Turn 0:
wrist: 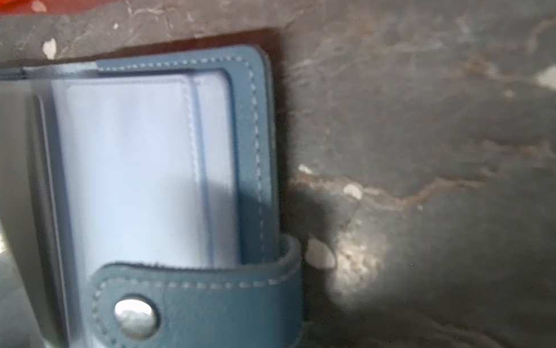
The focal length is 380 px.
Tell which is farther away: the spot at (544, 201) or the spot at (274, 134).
The spot at (274, 134) is farther.
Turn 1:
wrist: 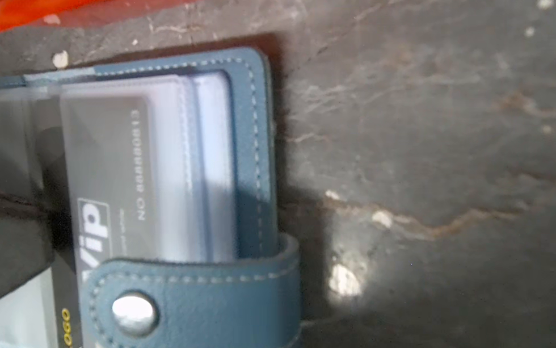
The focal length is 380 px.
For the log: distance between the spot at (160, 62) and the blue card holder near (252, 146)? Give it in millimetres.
Around 35mm, point to point.
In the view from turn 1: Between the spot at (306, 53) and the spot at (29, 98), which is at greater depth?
The farther one is the spot at (29, 98).
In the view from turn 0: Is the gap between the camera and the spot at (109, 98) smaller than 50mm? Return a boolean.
False
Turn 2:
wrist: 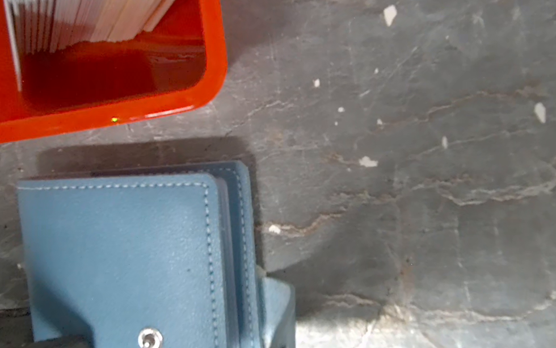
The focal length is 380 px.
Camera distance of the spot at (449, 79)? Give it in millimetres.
The camera is 128mm from the spot at (449, 79).
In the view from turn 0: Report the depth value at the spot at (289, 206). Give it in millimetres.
It's 91mm away.
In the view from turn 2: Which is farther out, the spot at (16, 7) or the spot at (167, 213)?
The spot at (167, 213) is farther.
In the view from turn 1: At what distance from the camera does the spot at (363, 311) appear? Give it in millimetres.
87mm, roughly.
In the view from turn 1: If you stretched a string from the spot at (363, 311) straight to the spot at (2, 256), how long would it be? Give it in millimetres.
roughly 102mm
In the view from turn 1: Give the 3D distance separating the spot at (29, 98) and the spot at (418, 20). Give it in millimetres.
Estimated: 119mm.
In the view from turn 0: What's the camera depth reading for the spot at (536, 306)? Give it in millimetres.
68mm, roughly.
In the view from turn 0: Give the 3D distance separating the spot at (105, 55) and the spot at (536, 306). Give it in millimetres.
It's about 123mm.
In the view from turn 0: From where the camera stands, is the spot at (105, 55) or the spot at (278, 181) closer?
The closer one is the spot at (278, 181).
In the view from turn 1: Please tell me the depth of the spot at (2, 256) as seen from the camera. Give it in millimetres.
That's 111mm.
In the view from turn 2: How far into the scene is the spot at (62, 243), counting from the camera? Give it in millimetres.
Somewhere near 130mm.
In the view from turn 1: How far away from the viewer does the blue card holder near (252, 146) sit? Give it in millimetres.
Around 88mm.
